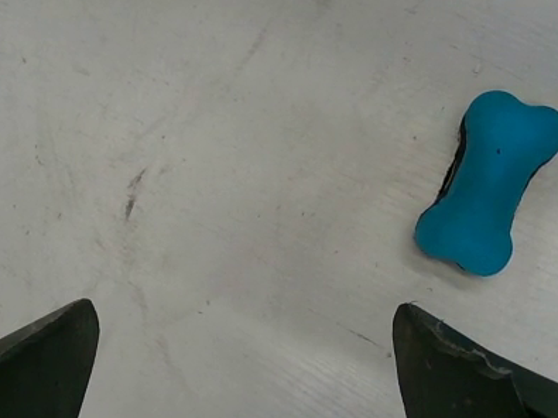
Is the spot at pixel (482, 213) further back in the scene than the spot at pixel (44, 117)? no
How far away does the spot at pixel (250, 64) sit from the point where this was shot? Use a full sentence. The camera is separated from the spot at pixel (250, 64) by 276 mm.
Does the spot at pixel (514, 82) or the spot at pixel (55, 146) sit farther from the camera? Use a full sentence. For the spot at pixel (514, 82) versus the spot at pixel (55, 146), the deeper object is the spot at pixel (55, 146).
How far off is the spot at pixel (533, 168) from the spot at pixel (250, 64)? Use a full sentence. The estimated distance from the spot at pixel (533, 168) to the spot at pixel (250, 64) is 138 mm.
